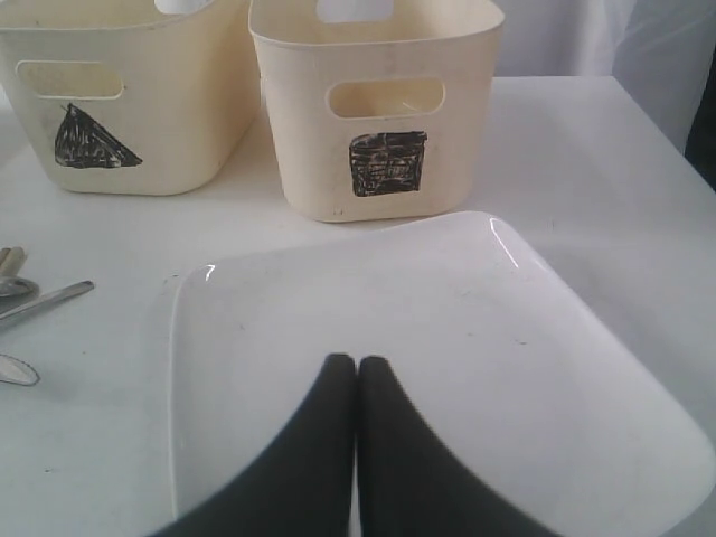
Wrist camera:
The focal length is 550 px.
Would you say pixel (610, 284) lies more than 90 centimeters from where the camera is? No
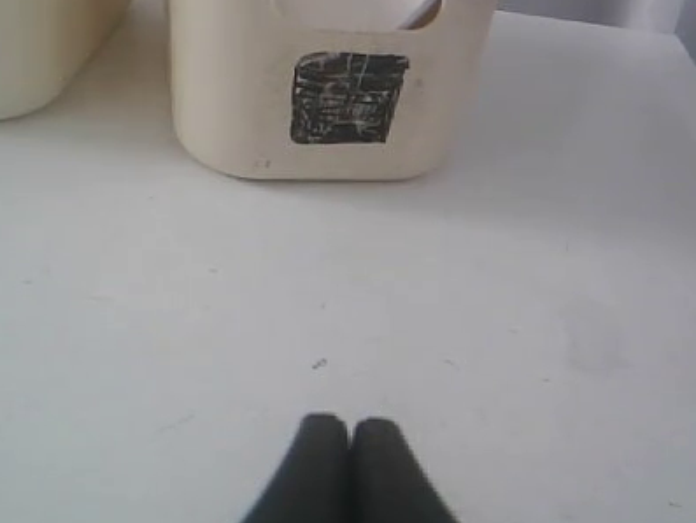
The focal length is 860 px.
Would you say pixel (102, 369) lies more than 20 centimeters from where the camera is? Yes
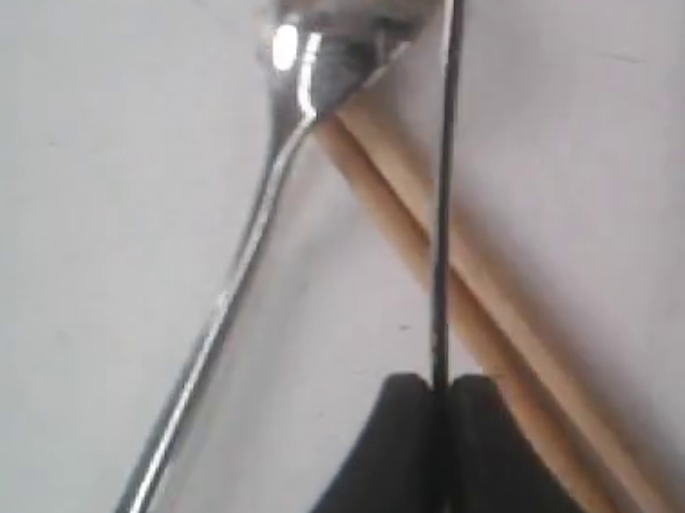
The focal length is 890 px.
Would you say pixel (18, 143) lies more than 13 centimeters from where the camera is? Yes
